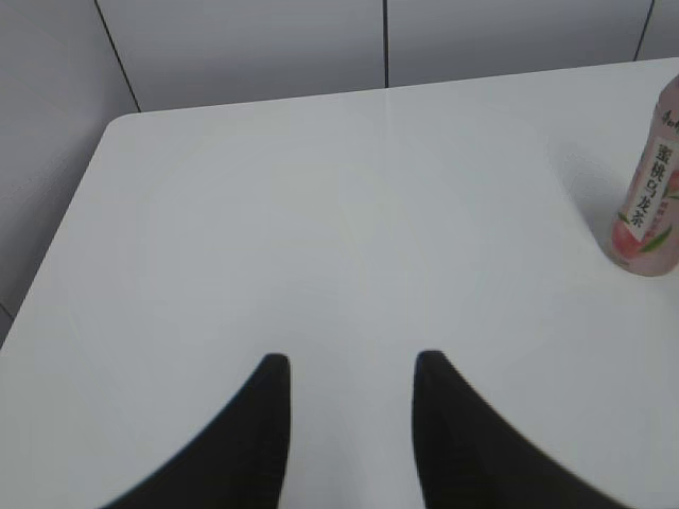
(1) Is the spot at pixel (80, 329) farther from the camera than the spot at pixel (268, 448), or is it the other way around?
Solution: the spot at pixel (80, 329)
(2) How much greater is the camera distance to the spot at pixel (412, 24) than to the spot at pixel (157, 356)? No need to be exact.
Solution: 30 centimeters
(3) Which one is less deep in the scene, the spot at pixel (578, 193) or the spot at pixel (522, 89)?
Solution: the spot at pixel (578, 193)
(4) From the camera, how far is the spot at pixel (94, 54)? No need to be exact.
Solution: 67 centimeters
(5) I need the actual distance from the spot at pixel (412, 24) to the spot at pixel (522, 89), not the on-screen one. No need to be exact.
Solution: 19 centimeters
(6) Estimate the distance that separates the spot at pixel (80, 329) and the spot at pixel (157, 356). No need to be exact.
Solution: 8 centimeters
